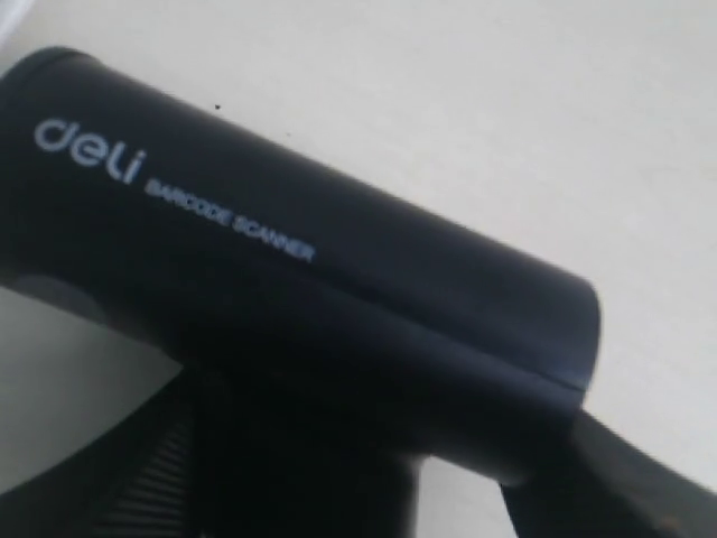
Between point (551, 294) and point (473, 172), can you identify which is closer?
point (551, 294)

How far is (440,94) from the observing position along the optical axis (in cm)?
15.8

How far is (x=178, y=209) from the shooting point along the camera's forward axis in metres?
0.076

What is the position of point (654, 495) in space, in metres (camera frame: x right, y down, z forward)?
(0.038, 0.031, 0.070)

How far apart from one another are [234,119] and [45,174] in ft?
0.259

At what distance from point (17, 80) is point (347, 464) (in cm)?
7.7

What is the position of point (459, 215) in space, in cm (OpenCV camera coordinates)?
(2.8, -0.8, 15.0)

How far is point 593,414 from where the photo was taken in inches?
5.56

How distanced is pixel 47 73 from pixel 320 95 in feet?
0.270

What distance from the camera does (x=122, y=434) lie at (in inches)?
3.34

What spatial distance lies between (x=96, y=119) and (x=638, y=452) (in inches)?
3.63

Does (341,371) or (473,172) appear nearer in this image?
(341,371)

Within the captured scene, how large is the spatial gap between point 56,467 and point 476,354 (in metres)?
0.059

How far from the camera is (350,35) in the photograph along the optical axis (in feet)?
0.521

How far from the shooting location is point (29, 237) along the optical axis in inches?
3.00

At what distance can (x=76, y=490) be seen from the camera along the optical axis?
70mm

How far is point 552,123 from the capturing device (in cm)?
16.0

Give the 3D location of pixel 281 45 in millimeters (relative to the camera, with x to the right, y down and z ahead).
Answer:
(-21, -56, 156)

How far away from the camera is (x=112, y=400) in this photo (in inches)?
5.11

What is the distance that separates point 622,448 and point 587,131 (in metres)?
0.103
